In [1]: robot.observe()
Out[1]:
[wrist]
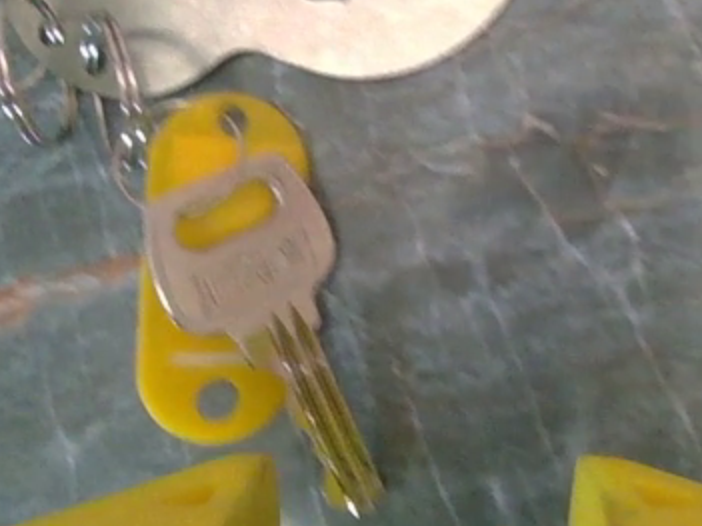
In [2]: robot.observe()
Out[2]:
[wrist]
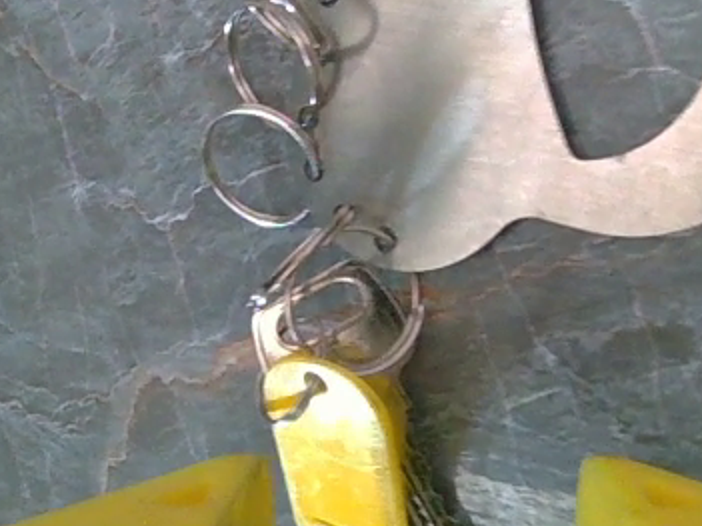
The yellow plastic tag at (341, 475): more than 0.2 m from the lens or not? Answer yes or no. No.
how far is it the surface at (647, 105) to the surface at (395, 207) 0.043 m.
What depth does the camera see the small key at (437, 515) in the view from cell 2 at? 0.127 m.
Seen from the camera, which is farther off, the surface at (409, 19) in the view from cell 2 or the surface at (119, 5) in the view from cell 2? The surface at (119, 5) in the view from cell 2.
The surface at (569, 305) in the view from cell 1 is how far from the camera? 0.106 m.
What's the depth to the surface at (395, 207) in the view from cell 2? 0.127 m.
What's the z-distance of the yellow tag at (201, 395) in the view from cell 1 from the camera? 0.115 m.
